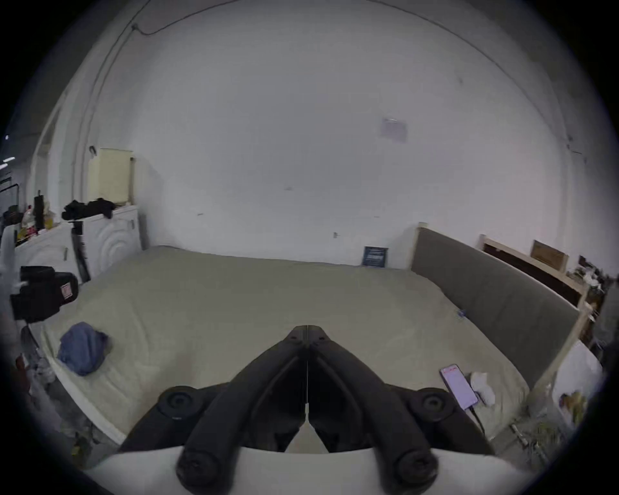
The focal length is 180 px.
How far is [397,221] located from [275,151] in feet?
3.140

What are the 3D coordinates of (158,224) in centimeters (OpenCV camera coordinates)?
(-126.5, -19.9, 118.8)

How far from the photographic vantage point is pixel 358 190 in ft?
3.738

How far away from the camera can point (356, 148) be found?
1.058m

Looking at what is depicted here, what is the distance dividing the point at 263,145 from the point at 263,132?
0.090 meters

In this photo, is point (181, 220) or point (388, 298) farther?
point (181, 220)

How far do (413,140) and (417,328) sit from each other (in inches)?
47.64

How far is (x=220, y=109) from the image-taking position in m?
0.962

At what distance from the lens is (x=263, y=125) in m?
1.012

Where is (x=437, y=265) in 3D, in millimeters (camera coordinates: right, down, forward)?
(728, 100, 879)

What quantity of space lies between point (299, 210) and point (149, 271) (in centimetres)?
100.3

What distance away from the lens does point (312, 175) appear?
1112 millimetres

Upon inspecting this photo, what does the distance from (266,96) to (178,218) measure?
1.106 metres

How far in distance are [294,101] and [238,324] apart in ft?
4.289

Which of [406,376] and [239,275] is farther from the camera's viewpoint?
[239,275]

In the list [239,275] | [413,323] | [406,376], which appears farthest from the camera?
[239,275]

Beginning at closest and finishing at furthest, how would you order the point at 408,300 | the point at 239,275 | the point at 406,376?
the point at 406,376 → the point at 408,300 → the point at 239,275

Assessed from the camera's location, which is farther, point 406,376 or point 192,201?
point 192,201

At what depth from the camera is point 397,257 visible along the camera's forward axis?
4.165ft

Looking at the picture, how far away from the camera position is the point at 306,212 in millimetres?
1181

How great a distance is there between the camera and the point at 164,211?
1.161 metres

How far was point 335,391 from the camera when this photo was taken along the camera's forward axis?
0.198ft

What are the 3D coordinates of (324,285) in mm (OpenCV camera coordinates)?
(73, 188, 895)
